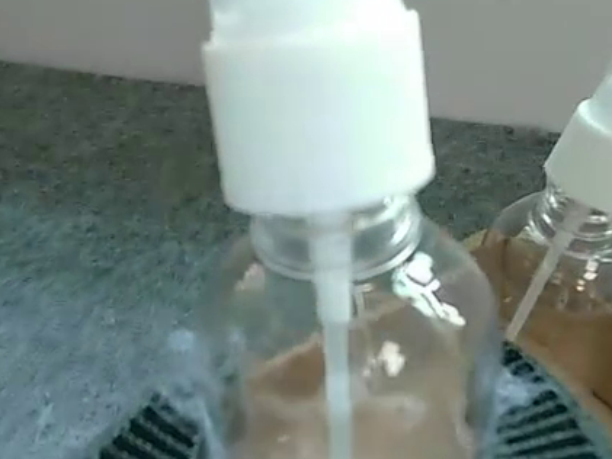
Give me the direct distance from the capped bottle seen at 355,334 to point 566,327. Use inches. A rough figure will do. Roughly 4 in
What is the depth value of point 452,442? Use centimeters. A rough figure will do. Roughly 10 cm
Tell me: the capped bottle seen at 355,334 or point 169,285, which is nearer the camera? The capped bottle seen at 355,334
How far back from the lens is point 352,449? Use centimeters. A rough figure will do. Roughly 10 cm
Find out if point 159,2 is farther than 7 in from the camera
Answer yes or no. Yes
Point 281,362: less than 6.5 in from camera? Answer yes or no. Yes
